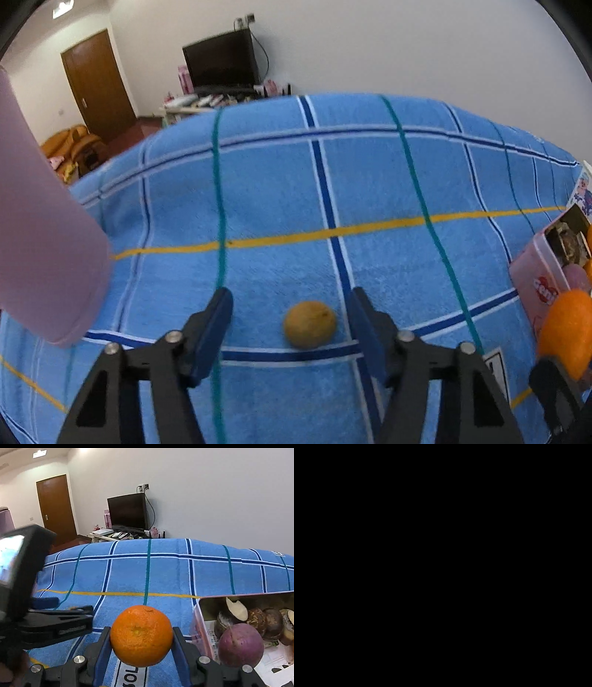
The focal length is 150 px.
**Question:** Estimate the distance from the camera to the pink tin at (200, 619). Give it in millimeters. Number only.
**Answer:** 138

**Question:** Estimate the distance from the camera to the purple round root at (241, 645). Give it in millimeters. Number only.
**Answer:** 99

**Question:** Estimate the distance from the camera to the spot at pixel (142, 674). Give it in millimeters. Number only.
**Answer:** 127

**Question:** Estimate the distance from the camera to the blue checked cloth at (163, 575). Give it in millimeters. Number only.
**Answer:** 265

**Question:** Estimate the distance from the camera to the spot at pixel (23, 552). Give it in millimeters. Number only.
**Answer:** 84

